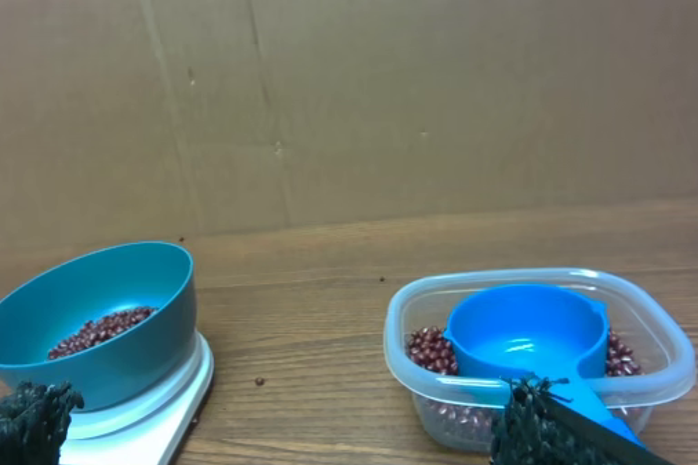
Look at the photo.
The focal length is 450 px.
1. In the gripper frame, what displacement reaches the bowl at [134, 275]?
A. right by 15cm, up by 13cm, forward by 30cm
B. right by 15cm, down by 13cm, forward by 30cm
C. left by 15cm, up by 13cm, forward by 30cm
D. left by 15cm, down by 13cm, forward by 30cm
D.
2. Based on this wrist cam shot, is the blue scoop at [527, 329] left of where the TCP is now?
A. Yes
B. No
B.
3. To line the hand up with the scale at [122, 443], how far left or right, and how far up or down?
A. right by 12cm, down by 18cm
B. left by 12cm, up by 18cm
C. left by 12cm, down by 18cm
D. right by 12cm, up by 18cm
C.
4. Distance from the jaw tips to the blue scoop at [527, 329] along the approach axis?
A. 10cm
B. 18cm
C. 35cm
B.
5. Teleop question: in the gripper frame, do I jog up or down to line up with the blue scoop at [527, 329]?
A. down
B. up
A.
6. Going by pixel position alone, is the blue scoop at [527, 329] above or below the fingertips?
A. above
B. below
A.
